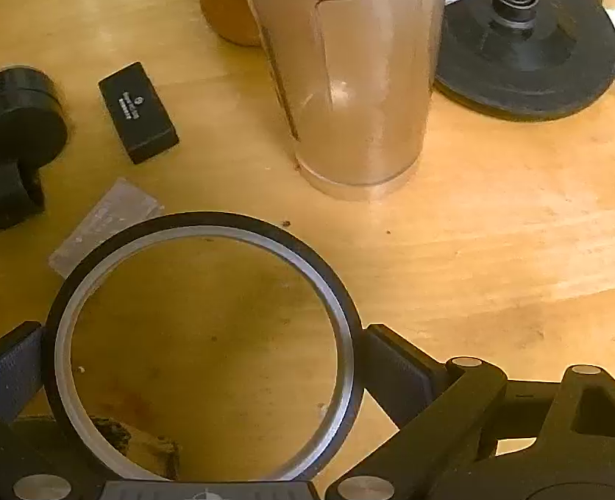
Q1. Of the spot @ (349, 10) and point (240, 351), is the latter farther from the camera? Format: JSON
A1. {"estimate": true}

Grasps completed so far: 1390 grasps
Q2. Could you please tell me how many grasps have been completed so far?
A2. So far, 1390 grasps have been completed.

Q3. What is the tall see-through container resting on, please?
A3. A wooden surface

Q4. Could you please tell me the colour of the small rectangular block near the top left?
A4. Black

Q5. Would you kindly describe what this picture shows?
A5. A gripper with a round ring at its centre is held over a wooden surface with a clear container, a small dark block, a clear flat piece and some black round objects on it.

